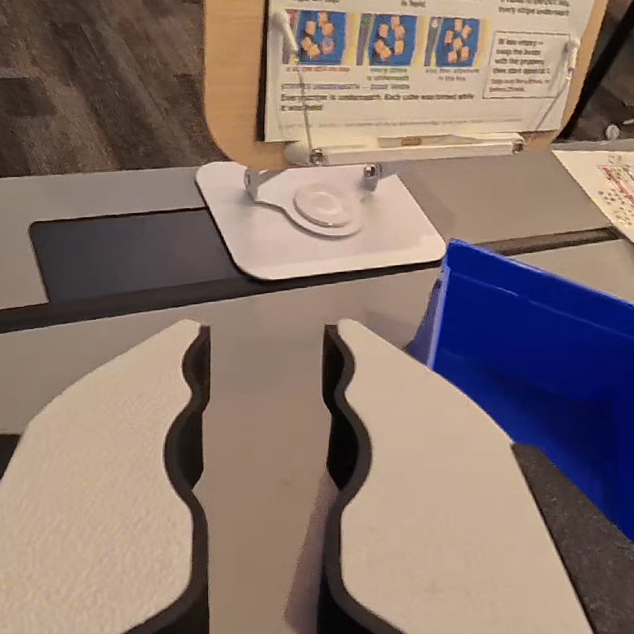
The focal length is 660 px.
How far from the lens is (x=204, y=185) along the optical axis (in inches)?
25.38

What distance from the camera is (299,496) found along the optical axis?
446mm

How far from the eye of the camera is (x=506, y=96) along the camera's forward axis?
1.819 feet

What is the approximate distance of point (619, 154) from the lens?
0.93m

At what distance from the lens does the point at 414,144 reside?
529 mm

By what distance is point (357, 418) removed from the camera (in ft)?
0.33

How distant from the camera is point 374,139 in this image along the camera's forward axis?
1.665 feet

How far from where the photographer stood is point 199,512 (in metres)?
0.08
